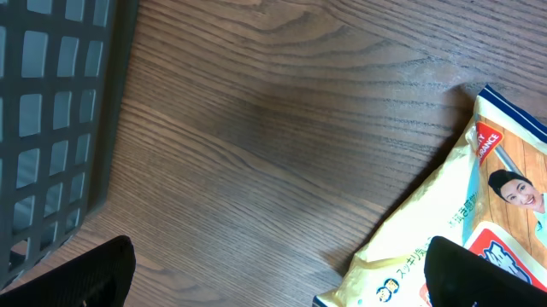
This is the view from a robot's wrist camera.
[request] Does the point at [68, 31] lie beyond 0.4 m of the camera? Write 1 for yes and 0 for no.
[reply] 0
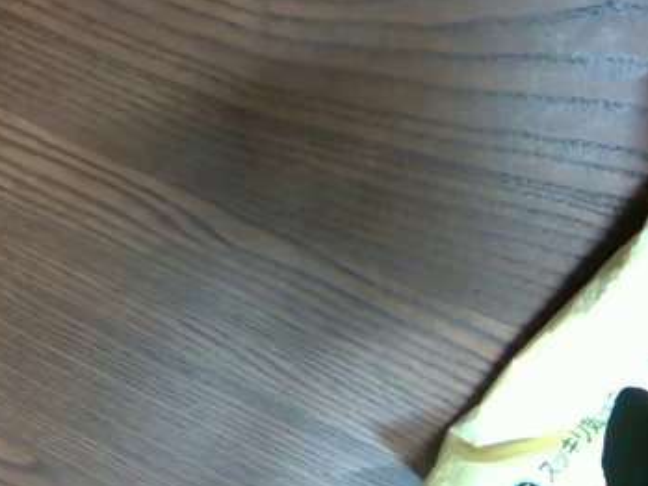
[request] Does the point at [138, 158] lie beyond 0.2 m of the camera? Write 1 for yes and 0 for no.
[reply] 1
